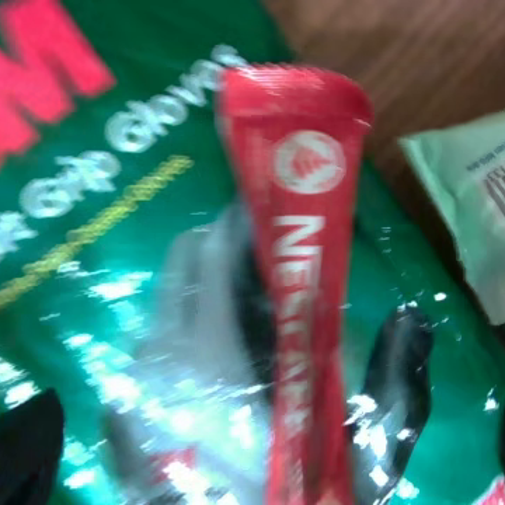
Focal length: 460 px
### Left or right of the claw is the green printed packet at pixel (x=34, y=167)?
left

### In the wrist camera image, does the gripper need to move up or down to point straight at the green printed packet at pixel (x=34, y=167)?
up

### How far must I push the gripper forward so the fingertips line up with the green printed packet at pixel (x=34, y=167)? Measure in cm.
4.0

